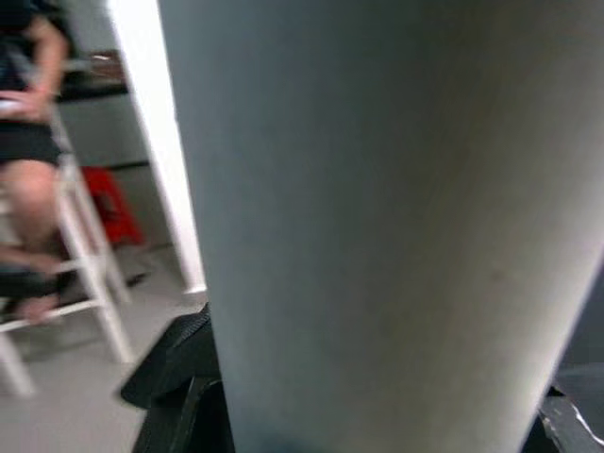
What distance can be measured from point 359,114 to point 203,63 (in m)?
0.019

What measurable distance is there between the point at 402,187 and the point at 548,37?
0.019 meters

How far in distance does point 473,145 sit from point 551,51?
11 mm

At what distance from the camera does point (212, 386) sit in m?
0.066

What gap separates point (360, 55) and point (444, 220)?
0.019 meters

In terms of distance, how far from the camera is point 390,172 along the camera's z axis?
1.57 inches

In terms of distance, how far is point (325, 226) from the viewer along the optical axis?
44 millimetres

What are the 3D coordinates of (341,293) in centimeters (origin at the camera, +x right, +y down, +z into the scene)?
(0.5, 0.9, 4.7)

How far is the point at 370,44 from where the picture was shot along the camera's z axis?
0.036 meters

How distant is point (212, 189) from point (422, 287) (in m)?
0.029

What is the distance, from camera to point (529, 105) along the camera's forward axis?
0.038 m

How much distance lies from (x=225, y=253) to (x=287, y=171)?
0.054ft

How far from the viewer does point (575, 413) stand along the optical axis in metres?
0.063

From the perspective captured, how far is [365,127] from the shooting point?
1.51 inches

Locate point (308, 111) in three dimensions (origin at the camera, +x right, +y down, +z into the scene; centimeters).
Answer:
(0.1, -1.1, 3.9)

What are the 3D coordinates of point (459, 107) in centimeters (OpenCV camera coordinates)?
(1.5, -1.1, 3.7)

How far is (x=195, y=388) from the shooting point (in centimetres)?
6.5

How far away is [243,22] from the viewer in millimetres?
38
